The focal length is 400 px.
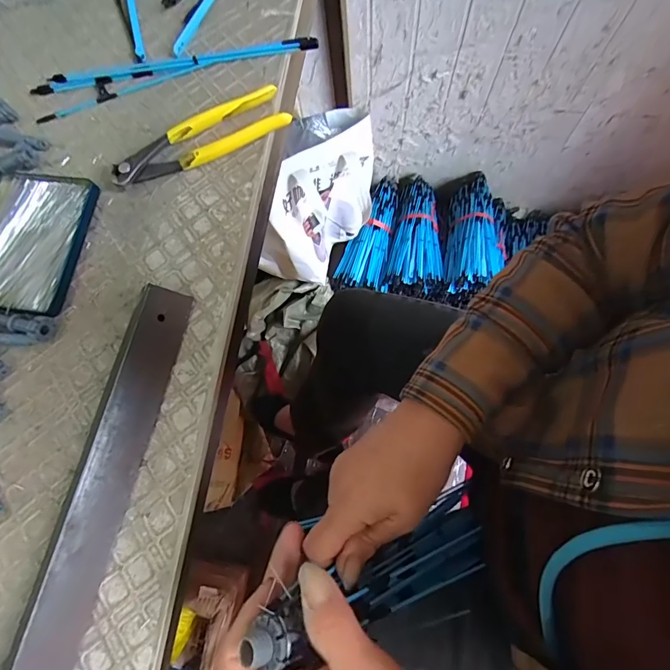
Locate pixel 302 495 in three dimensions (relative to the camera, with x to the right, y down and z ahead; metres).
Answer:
(-0.067, 0.335, 0.835)

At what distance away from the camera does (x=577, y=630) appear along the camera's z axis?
229mm

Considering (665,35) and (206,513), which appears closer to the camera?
(665,35)

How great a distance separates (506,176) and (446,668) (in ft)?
3.116

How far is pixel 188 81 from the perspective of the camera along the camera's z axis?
0.389 metres

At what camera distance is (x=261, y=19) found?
0.398 metres

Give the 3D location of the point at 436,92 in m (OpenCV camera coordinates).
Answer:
(0.196, -0.469, 0.776)

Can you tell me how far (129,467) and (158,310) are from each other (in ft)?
0.390

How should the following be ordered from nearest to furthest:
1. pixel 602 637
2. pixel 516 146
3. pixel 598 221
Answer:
pixel 602 637 < pixel 598 221 < pixel 516 146

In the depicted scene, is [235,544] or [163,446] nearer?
[163,446]

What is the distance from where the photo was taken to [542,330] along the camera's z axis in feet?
0.909

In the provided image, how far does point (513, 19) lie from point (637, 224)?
20.96 inches

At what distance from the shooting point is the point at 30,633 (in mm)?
257

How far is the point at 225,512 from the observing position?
3.240 feet

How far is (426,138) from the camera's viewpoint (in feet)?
2.927

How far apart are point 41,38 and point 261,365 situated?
2.347ft

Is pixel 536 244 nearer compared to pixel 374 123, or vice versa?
pixel 536 244

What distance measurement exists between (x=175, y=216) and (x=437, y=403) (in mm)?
272

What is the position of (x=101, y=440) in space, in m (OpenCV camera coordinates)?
(-0.166, 0.075, 0.285)

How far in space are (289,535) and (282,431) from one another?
61.8 cm

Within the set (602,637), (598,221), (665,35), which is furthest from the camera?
(665,35)

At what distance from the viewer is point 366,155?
71.9 cm

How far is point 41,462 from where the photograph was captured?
30.9 centimetres
